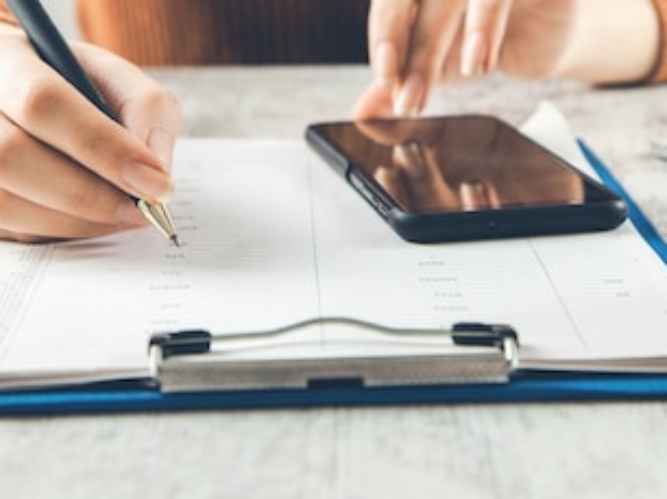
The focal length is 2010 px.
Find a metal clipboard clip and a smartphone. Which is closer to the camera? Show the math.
Metal clipboard clip: at (328, 369), depth ≈ 52.9 cm
Smartphone: at (463, 179), depth ≈ 66.2 cm
Compare the depths: 52.9 < 66.2
Answer: metal clipboard clip
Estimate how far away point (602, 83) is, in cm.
87.2
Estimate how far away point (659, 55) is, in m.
0.869
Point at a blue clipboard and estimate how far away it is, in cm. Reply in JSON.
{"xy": [386, 397], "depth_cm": 52.8}
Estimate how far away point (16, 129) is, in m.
0.620
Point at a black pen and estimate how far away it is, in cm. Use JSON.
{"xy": [55, 51], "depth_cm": 64.1}
